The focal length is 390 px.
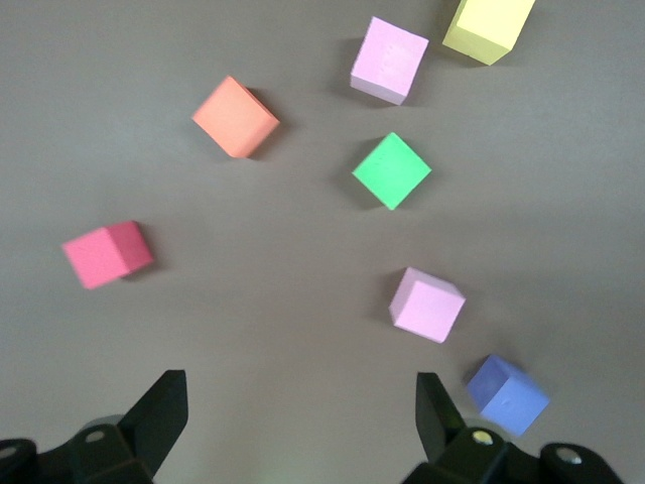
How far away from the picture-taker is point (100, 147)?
0.50 meters

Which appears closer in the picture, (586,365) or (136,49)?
(136,49)

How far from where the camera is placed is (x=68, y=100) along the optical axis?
19.18 inches

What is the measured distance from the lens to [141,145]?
49.3cm

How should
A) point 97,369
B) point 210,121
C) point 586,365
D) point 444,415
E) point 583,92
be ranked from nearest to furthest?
point 444,415, point 210,121, point 583,92, point 586,365, point 97,369

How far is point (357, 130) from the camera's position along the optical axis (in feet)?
1.57

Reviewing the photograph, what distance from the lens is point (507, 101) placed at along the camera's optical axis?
18.21 inches

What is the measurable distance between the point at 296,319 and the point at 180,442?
265 millimetres

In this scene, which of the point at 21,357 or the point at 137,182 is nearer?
the point at 137,182

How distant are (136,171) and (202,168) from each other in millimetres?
87

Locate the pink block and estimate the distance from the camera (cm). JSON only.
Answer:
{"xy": [428, 306], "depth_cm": 45.4}

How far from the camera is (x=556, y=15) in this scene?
442 mm

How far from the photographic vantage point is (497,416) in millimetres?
474

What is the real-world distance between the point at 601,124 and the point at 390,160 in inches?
10.51

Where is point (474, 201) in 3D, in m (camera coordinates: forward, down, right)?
(0.487, -0.056, 0.186)

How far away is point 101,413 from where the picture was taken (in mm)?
571

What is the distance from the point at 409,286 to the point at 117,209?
0.39 m

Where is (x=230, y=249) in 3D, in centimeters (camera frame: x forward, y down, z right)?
(51.3, 0.4, -12.5)
